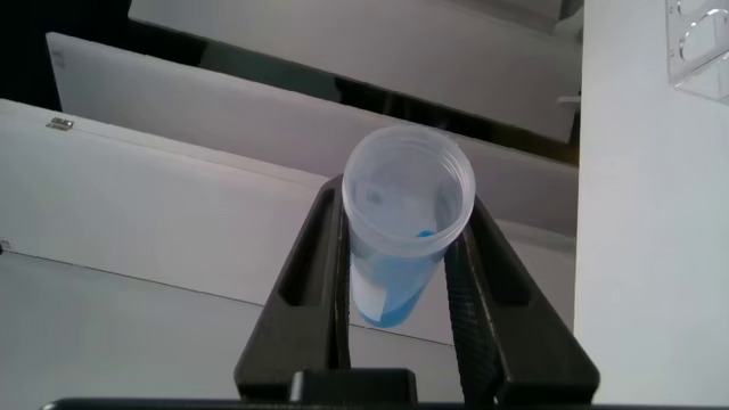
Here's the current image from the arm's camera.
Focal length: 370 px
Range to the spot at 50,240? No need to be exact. I'd say 3 feet.
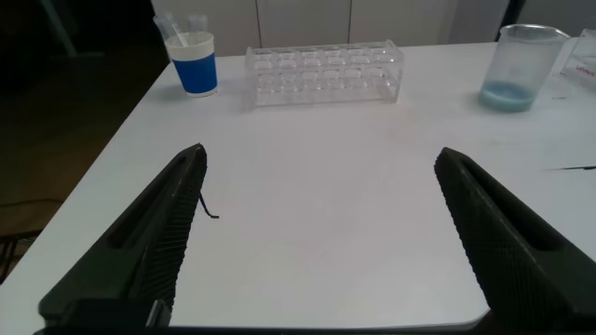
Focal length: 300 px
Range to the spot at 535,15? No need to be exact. I'd say 5 feet.
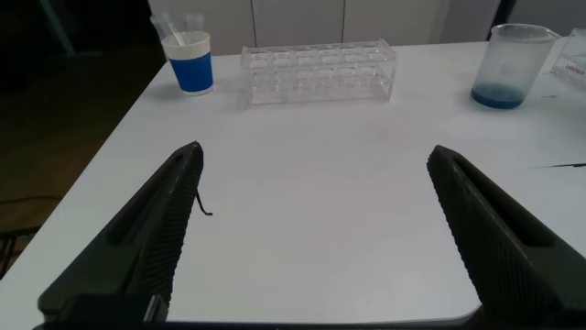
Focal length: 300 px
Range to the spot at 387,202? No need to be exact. I'd say 1 foot.
